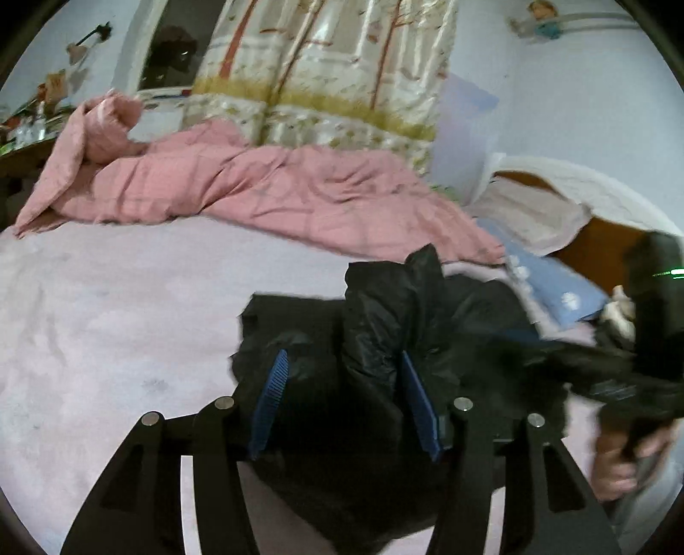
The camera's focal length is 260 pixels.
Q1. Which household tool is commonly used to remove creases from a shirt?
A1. A clothes iron

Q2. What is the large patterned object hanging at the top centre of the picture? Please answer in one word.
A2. Curtain

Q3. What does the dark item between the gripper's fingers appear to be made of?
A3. It appears to be made of a smooth synthetic fabric.

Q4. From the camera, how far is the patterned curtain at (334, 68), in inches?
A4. Around 32.8 inches.

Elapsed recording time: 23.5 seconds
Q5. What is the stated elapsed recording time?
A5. 23.5 seconds

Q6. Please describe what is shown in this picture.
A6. A gripper is positioned over a dark, crumpled garment on a bed, with bunched bedding, pillows and a curtain in the background.

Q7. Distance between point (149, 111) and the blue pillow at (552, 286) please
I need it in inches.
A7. Around 70.6 inches.

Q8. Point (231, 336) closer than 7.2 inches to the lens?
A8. No.

